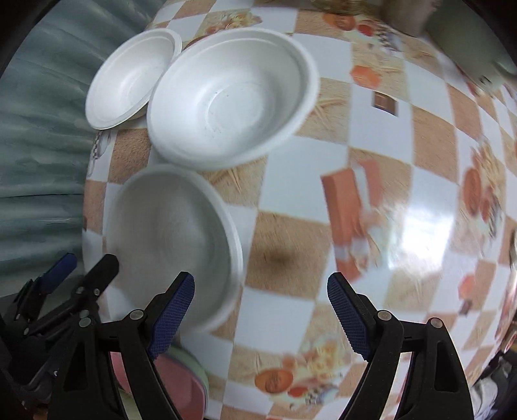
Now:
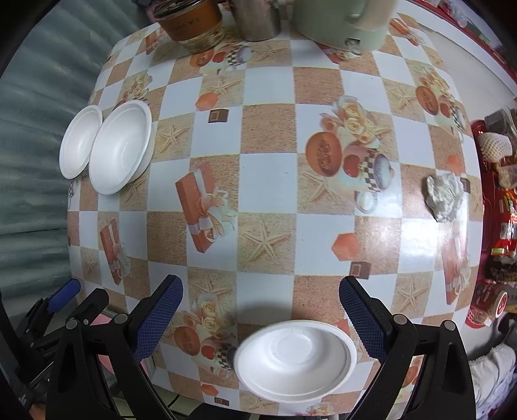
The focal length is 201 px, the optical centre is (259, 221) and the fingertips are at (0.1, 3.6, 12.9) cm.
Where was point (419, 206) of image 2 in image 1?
[506, 255]
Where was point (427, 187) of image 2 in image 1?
[514, 240]
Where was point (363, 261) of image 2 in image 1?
[470, 300]
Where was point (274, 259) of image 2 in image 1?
[419, 298]
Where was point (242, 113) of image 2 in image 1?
[411, 113]
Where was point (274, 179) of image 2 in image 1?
[439, 208]
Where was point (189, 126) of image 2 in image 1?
[344, 98]
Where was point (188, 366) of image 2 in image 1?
[260, 403]
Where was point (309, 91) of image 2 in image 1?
[462, 118]
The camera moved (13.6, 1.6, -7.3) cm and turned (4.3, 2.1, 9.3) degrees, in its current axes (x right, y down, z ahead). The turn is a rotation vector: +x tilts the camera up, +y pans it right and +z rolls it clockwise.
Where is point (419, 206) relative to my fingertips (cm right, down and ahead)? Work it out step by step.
In image 1: (506, 255)
Lens distortion: too large to triangulate
Depth ≈ 17.6 cm
Right of the camera ≈ 18.4 cm
Down from the camera ≈ -1.6 cm
From the fingertips = (right, down, depth) - fingertips = (18.4, -1.6, 17.6) - (0.1, 3.6, 12.9) = (18.3, -5.2, 4.7) cm
Would closing now pinch that exact spot? no
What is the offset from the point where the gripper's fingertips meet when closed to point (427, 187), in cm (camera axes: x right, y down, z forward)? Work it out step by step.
In image 1: (514, 240)
Lens distortion: too large to triangulate
Depth ≈ 16.7 cm
Right of the camera ≈ 19.3 cm
Down from the camera ≈ -3.8 cm
From the fingertips = (right, down, depth) - fingertips = (19.3, -3.8, 16.7) - (0.1, 3.6, 12.9) = (19.2, -7.4, 3.8) cm
Would closing now pinch that exact spot? no
